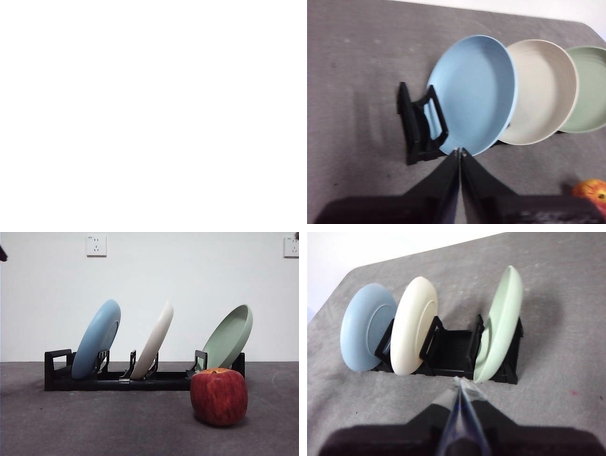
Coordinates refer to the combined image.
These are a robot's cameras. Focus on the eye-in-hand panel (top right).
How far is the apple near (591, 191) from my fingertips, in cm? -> 35.3 centimetres
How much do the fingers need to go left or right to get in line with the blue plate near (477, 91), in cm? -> 3.0 centimetres right
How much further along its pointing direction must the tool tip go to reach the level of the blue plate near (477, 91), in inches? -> 9.4 inches
